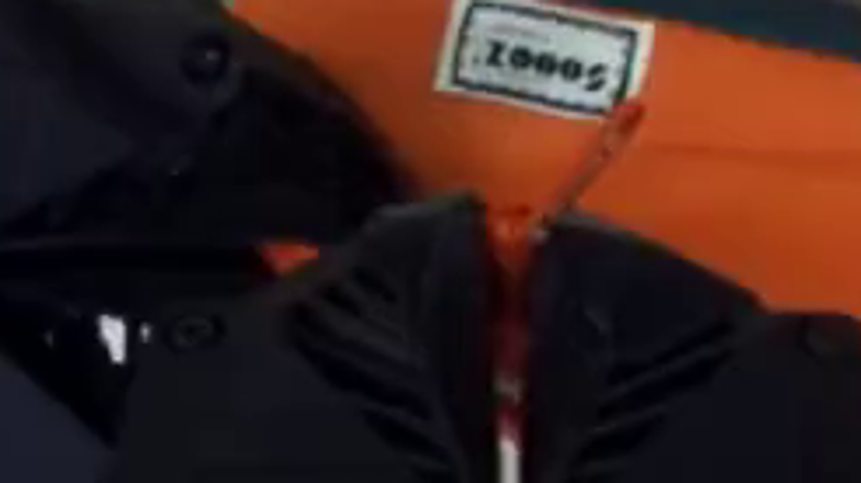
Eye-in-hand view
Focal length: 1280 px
Query: Find the true width of the white label. Reply in plain English.
Result: For the white label, the width is 19mm.
Query: Length of the white label? Reply in plain English.
Result: Along its longest axis, the white label measures 37mm.
Query: Guess how far the white label is from the lens. Reply in plain English.
Result: Relative to the camera, the white label sits at a depth of 234mm.
